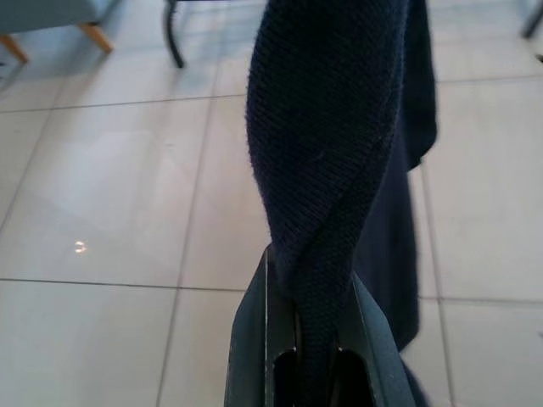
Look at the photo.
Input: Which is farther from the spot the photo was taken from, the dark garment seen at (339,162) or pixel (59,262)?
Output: pixel (59,262)
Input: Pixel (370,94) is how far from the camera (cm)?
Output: 6.1 centimetres
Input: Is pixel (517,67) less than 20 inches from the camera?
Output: nope
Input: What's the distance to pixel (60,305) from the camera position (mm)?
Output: 863 millimetres
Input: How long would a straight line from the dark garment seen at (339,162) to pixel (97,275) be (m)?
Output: 0.964 metres
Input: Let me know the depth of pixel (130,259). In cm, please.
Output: 88.7 centimetres
